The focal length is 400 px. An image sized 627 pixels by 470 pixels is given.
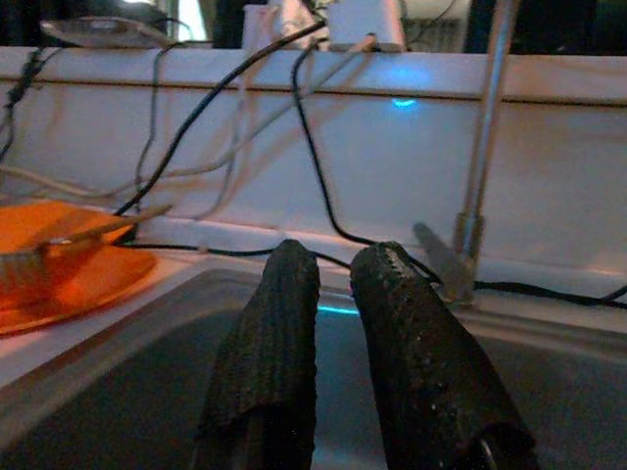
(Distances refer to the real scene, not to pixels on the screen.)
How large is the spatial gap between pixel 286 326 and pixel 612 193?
42.8cm

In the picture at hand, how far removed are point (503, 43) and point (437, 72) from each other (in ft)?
0.226

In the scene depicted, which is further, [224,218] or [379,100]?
[224,218]

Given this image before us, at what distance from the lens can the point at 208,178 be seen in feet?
1.566

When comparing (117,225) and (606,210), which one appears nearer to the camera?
(117,225)

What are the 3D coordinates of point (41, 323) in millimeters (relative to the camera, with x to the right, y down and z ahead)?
(-195, 68, 280)

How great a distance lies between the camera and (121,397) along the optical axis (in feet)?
0.869

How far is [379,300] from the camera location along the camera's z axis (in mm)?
77

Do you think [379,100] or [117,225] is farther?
[379,100]

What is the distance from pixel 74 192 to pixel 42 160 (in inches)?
2.93

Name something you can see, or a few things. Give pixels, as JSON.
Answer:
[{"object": "cables", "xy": [313, 148]}]

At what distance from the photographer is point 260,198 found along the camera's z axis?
18.46 inches

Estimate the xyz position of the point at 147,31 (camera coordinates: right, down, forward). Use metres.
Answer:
(-0.179, -0.216, 0.422)

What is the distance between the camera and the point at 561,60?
1.129 ft

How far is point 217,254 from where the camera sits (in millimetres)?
479

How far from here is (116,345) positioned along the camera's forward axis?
0.912 feet

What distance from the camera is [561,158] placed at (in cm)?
37.5

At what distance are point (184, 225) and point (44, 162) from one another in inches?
8.88
